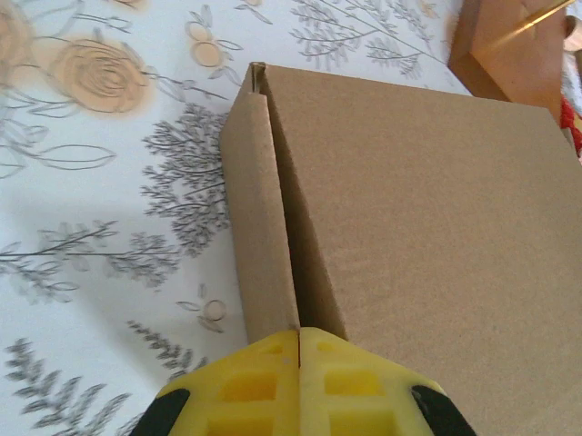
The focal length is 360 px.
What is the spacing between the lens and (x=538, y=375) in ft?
0.403

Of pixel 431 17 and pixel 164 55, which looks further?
pixel 431 17

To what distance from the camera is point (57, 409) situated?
9.7 centimetres

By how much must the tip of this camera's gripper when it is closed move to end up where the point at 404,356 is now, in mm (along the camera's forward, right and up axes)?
(8, 30, -5)

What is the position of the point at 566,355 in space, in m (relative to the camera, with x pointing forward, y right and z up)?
(0.133, 0.103, -0.052)

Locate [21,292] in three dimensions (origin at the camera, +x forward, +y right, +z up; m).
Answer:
(0.098, -0.076, -0.021)

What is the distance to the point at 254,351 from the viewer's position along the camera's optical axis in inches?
3.08

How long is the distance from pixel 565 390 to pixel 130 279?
0.156m

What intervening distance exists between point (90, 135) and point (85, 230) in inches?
1.24

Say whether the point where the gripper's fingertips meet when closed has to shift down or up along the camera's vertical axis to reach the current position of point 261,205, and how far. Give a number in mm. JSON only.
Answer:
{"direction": "up", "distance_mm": 38}

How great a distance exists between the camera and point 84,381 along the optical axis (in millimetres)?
102

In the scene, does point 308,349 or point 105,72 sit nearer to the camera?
point 308,349

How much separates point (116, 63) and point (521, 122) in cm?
19.1

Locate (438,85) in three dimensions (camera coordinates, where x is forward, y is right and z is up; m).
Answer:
(0.234, 0.096, 0.089)

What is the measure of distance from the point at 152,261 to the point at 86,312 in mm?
24

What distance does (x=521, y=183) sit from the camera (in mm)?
161

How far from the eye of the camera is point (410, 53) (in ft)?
0.735

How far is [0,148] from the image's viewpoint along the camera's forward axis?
102 millimetres

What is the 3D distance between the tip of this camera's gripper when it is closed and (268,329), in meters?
0.017

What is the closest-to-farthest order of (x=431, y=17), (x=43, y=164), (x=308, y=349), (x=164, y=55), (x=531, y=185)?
(x=308, y=349) < (x=43, y=164) < (x=164, y=55) < (x=531, y=185) < (x=431, y=17)

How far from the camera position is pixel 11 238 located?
0.099m

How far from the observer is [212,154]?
137 mm

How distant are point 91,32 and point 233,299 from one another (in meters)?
0.106

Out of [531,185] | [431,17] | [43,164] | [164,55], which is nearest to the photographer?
[43,164]

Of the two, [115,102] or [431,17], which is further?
[431,17]

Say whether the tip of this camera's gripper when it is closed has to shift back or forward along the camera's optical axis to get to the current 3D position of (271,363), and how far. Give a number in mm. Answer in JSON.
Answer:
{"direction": "back", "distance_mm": 21}

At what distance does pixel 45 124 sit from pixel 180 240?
2.15 inches
